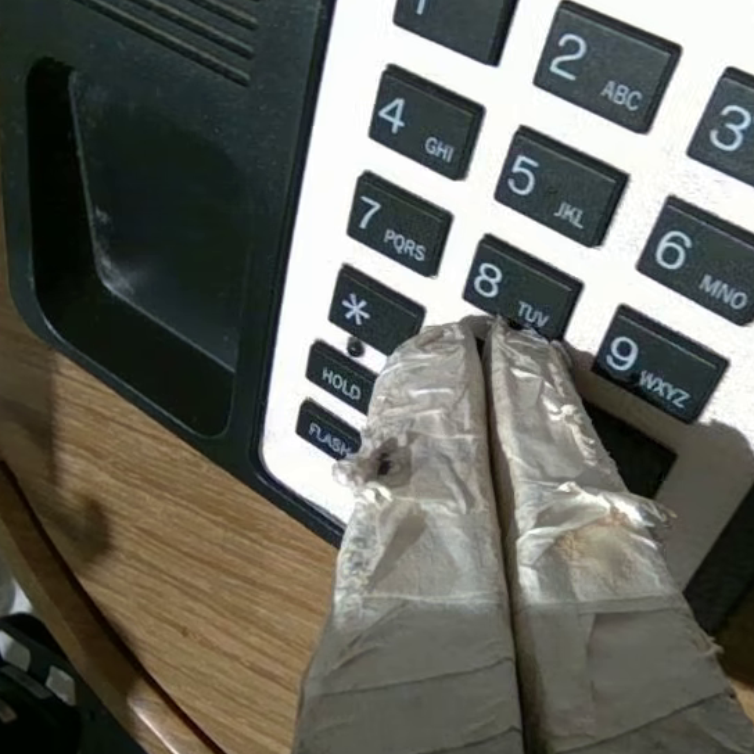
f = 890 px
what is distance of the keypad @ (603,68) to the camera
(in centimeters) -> From where the picture was taken, the keypad @ (603,68) is about 9.6cm away.
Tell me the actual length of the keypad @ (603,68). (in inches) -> From one end to the other, the keypad @ (603,68) is roughly 0.5in.
